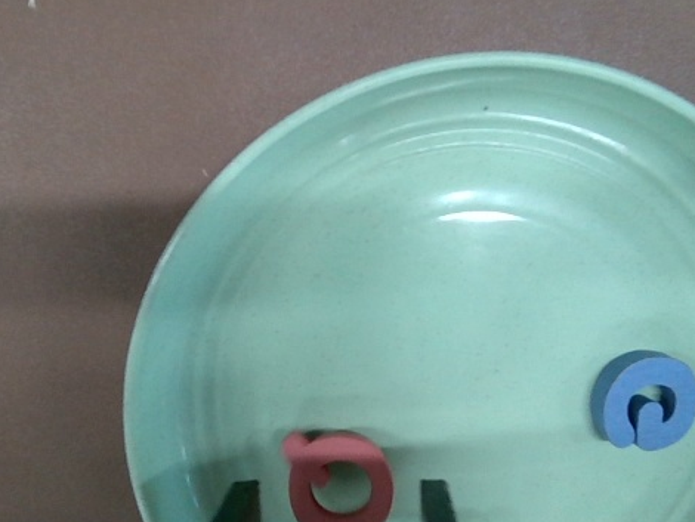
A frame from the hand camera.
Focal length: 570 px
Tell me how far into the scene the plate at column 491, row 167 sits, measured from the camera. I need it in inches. 6.4 in
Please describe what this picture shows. The picture shows a pale green plate on a brown surface, holding a blue curled piece and a reddish-pink curled piece, with two dark gripper tips visible at the bottom edge.
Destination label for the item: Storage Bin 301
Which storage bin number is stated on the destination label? The label states storage bin number 301.
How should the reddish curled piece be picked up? Grip it gently by its outer sides.
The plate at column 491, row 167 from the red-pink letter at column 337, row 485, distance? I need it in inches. 4.2 in
